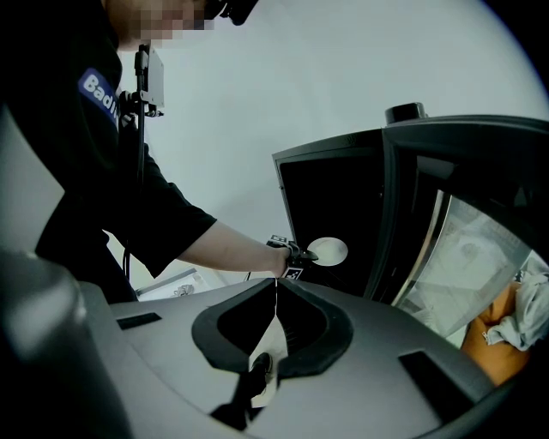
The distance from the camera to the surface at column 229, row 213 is 0.706 metres.
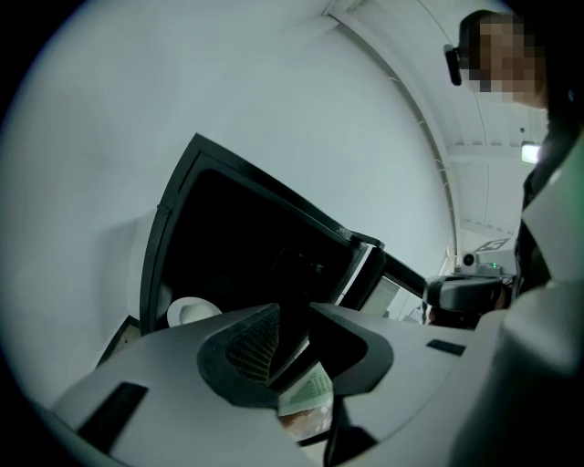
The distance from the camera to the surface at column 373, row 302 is 0.266 metres.
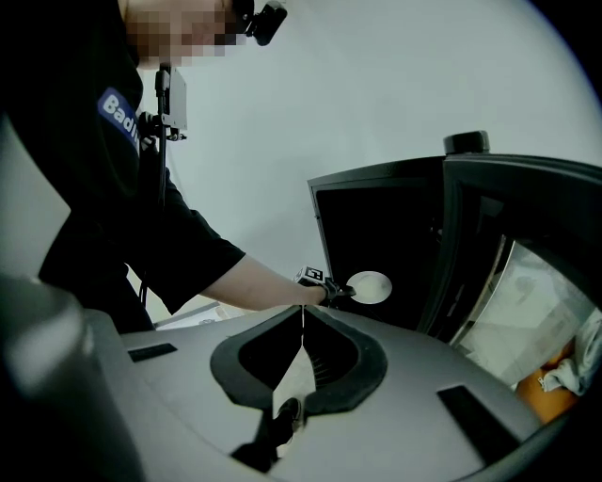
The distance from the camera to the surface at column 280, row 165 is 0.639 metres.
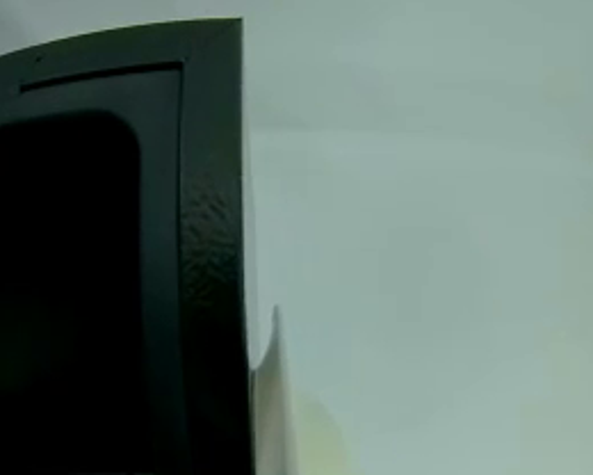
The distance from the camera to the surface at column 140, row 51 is 0.109 metres.
